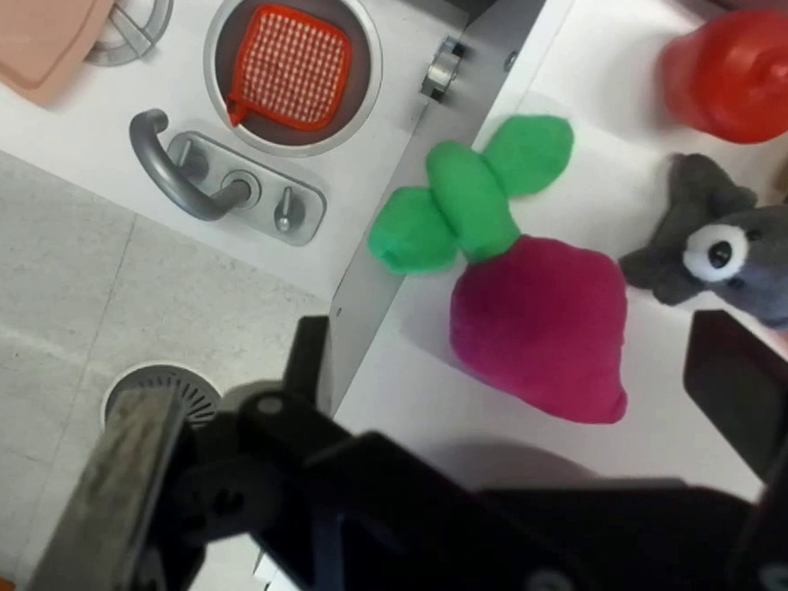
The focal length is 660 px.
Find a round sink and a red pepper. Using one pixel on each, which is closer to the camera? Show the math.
Round sink: at (355, 94), depth: about 63.8 cm
Red pepper: at (749, 77), depth: about 19.3 cm
Depths: 19.3 < 63.8
Answer: red pepper
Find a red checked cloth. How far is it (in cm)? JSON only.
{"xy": [297, 64], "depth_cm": 63.9}
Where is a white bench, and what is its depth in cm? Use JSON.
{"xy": [403, 375], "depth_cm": 26.5}
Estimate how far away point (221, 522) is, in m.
0.114
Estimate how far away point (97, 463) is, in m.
0.099
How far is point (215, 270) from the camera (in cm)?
113.7
